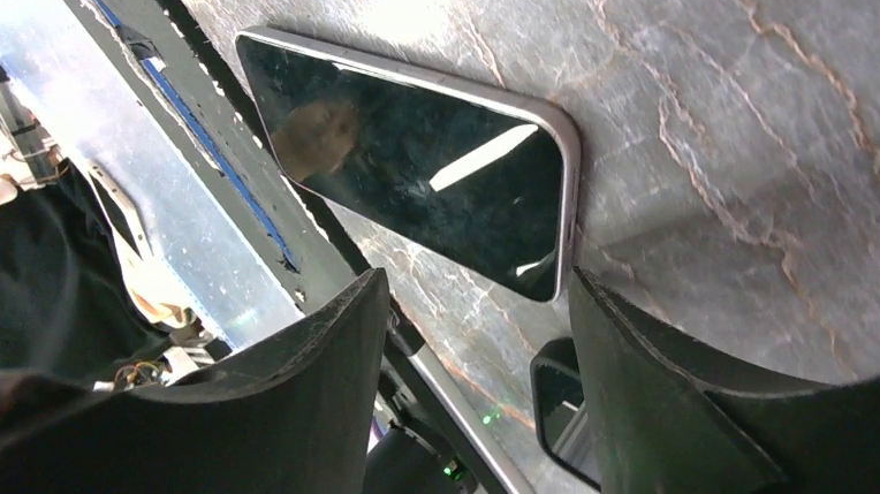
Is the glossy phone near (429, 149) beyond where the jaws end up after a 2 centimeters advance along their pointing direction?
A) Yes B) No
A
Does the glossy phone near (429, 149) appear on the right-hand side relative to the gripper?
A) No B) Yes
A
